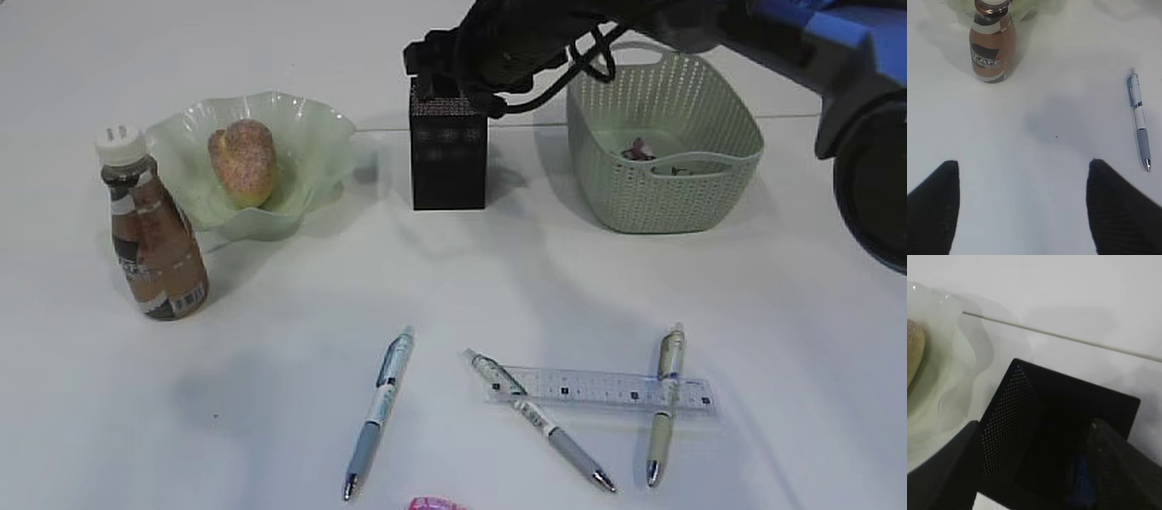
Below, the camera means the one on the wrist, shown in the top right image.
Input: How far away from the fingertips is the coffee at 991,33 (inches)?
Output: 9
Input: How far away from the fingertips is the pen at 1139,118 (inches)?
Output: 13
